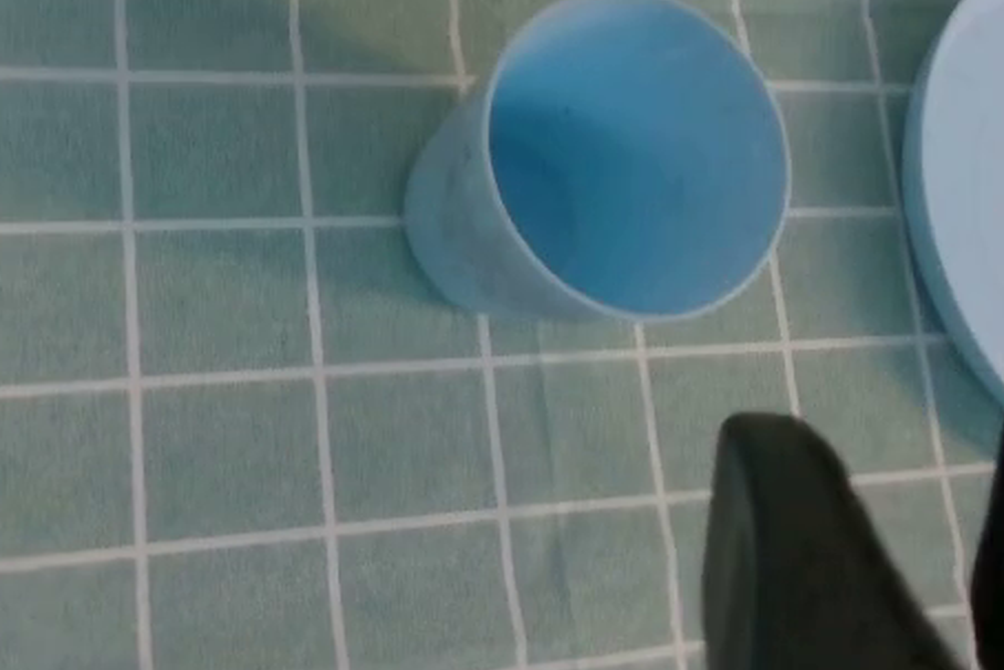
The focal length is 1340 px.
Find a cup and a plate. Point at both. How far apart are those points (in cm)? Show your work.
Cup: pixel (604, 180), depth ≈ 40.3 cm
Plate: pixel (1002, 113), depth ≈ 48.0 cm
Gap across the image ≈ 15.4 cm
Depth gap = 48.0 - 40.3 = 7.7 cm
Straight-line distance = √(gap across the image² + depth gap²) = √(15.4² + 7.7²) = 17.2 cm
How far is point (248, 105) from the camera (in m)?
0.404
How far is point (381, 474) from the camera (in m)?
0.385
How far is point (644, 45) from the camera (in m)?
0.362
